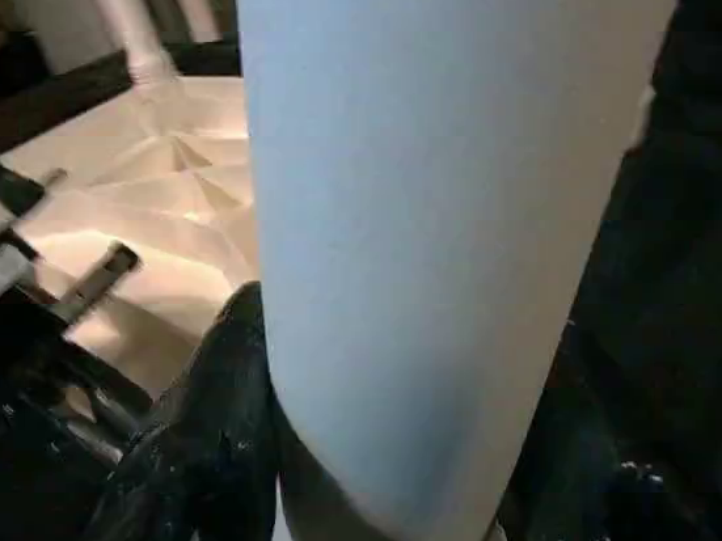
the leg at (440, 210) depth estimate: 48 mm
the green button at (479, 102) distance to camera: Not found
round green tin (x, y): Not in this picture
